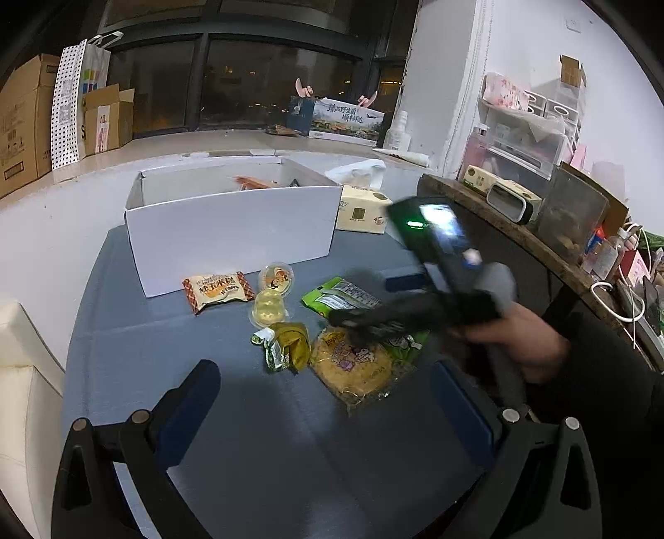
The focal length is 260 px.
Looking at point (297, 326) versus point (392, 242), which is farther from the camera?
point (392, 242)

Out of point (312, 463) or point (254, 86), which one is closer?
point (312, 463)

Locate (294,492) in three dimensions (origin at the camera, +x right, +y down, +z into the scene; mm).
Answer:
(-25, 156, 146)

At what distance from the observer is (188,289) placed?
0.911 feet

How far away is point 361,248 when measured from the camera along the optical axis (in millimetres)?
456

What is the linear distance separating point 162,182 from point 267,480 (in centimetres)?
45.6

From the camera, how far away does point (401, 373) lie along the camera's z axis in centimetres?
24.9

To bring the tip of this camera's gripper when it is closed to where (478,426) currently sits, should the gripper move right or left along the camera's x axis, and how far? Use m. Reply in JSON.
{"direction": "right", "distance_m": 0.051}

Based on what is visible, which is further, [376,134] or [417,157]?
[376,134]

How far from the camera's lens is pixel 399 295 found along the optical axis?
1.193 ft

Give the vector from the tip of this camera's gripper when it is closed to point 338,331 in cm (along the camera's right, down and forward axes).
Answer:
(1.1, 1.1, 13.3)

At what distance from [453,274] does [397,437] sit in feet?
0.49

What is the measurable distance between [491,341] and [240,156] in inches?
19.89

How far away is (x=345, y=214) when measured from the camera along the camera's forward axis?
473 millimetres

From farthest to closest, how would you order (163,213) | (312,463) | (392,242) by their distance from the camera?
(392,242)
(163,213)
(312,463)

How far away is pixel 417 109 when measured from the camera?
0.71m

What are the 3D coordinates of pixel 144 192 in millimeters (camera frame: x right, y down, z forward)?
(-320, -165, 337)

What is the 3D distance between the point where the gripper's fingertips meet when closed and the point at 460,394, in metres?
0.07

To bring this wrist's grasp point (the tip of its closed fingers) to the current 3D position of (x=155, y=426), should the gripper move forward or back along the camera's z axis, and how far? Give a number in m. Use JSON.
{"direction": "back", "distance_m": 0.071}

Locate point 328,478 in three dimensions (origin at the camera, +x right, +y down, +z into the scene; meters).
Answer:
(0.001, 0.150, 0.160)

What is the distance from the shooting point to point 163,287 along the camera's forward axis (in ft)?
0.89

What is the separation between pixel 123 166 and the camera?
328 mm

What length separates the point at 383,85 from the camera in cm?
85.4

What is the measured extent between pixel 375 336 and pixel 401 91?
987 millimetres

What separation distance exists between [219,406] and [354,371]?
127mm

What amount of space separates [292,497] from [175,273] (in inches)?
10.61

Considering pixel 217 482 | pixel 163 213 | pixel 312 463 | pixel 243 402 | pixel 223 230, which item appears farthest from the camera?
pixel 223 230
